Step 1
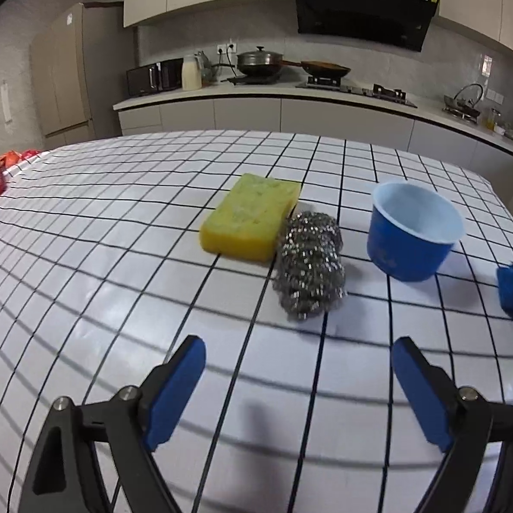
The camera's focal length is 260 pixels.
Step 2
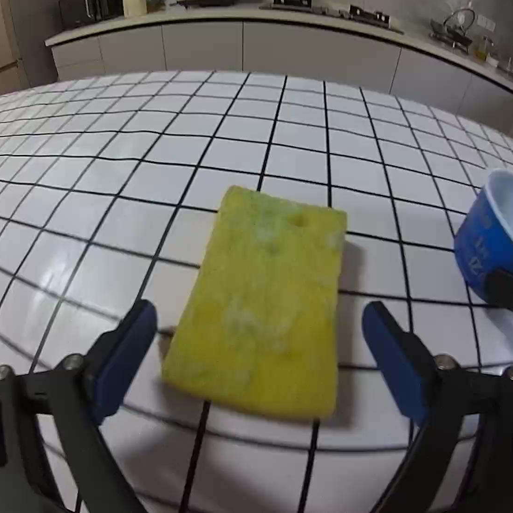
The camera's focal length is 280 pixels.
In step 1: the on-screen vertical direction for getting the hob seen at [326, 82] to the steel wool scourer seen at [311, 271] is down
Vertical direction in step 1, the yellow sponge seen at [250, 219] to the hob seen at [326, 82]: up.
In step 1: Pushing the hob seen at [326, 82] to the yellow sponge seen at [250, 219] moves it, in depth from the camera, closer
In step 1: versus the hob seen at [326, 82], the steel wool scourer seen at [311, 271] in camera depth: closer
